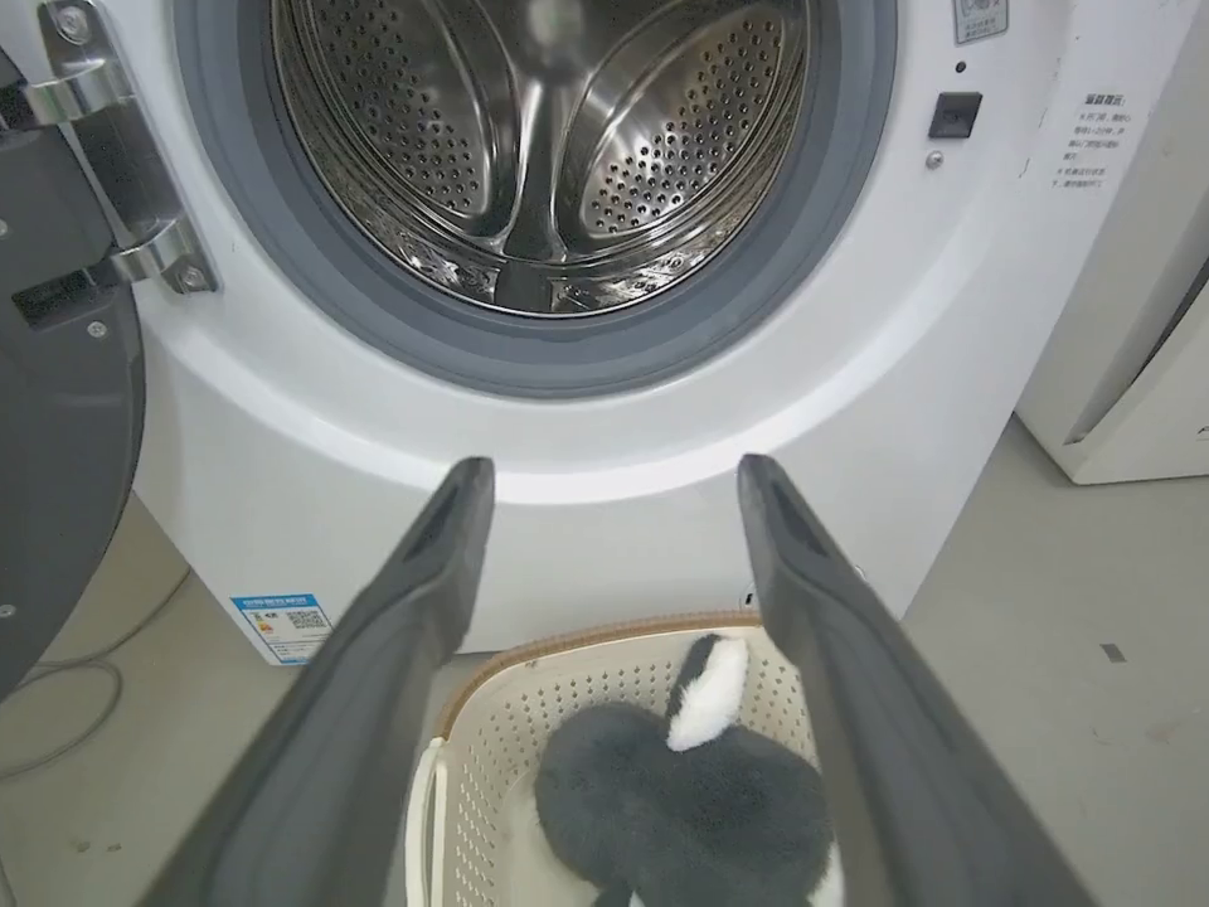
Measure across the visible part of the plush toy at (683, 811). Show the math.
Physical span ~ 17.4 cm
Edges: (576, 871), (791, 751)
Apparent span = sqrt((791 - 576)**2 + (871 - 751)**2) = 246 px
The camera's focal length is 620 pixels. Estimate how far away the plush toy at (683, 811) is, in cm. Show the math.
Depth = focal length * physical span / apparent span = 620 * 17.4 / 246 = 43.9 cm
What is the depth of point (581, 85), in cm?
64.0
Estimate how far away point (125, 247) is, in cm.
30.3
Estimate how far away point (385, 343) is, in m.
0.380
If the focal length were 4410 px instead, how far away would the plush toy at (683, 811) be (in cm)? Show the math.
Depth = focal length * physical span / apparent span = 4410 * 17.4 / 246 = 311.9 cm
